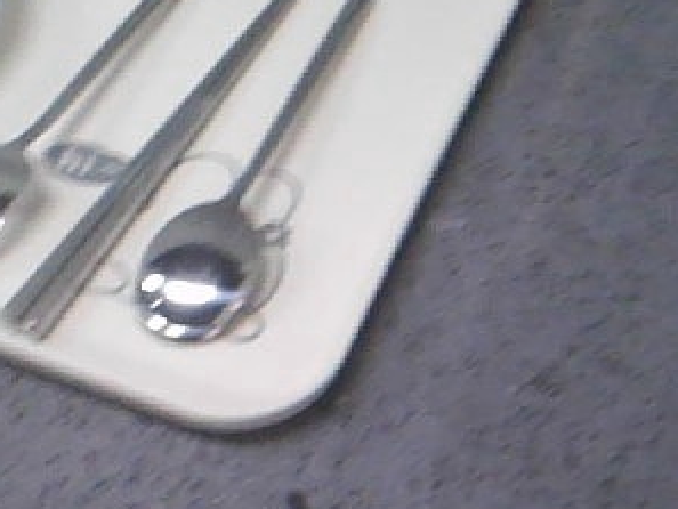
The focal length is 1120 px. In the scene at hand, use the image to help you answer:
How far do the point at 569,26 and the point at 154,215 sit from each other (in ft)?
0.62

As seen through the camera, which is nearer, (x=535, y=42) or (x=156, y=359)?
(x=156, y=359)

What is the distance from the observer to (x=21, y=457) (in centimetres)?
30.7

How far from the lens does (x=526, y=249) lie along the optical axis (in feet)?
1.22

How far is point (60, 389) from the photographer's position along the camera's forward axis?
0.32 metres

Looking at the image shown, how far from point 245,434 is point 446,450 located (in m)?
0.06

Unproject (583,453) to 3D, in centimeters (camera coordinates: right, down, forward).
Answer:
(6.9, 5.6, 32.2)

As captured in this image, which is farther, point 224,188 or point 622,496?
point 224,188

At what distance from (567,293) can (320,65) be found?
0.13m

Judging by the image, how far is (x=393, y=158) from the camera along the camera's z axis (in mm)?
394

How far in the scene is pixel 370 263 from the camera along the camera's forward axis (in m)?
0.36

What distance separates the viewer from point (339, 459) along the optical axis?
314 millimetres

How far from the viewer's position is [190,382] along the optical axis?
32.5cm

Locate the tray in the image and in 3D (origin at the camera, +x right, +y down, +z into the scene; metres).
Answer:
(428, 60), at (0.033, -0.073, 0.431)

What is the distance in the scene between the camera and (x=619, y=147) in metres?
0.41

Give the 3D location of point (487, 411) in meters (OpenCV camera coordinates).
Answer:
(0.043, 0.046, 0.328)

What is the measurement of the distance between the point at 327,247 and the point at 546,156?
0.300ft

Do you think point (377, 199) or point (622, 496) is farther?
point (377, 199)
